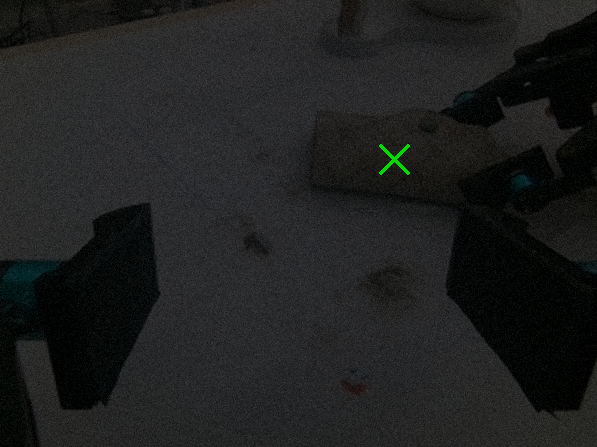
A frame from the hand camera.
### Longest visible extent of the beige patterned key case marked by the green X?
Roughly 9.6 cm at its longest.

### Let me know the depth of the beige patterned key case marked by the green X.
Maybe 22.2 cm.

